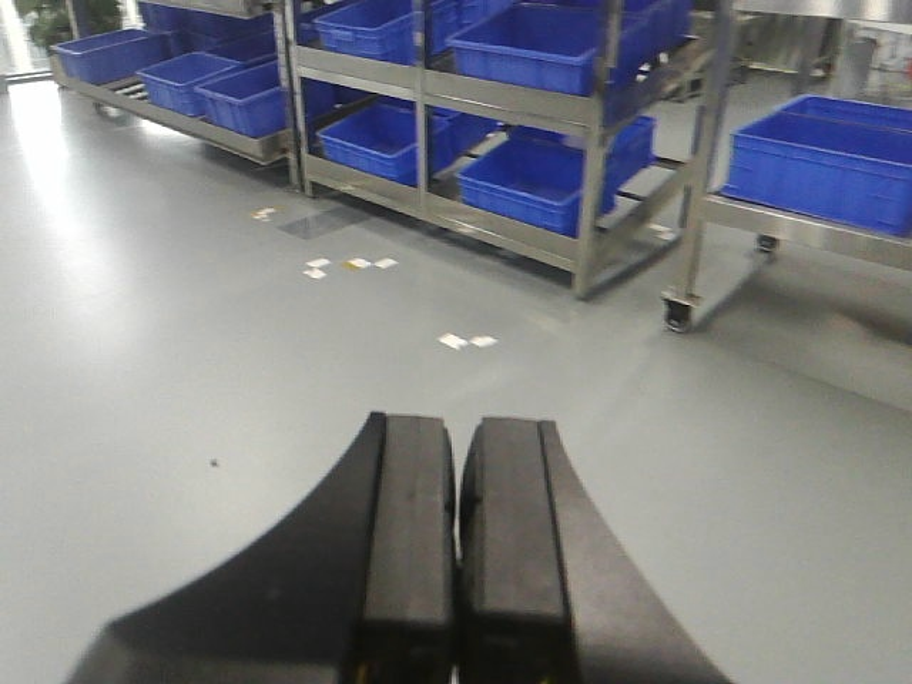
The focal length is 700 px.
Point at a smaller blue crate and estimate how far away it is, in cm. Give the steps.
Position in the image: (173, 81)
Endpoints: (150, 99), (242, 67)
Size in the image = √((242 - 150)² + (99 - 67)²) = 97 px
True size ≈ 42.8 cm
Distance = focal length × true size / size in the image = 700 × 42.8 / 97 = 308.9 cm
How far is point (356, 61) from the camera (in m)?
2.285
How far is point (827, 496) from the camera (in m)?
1.361
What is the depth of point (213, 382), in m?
1.716
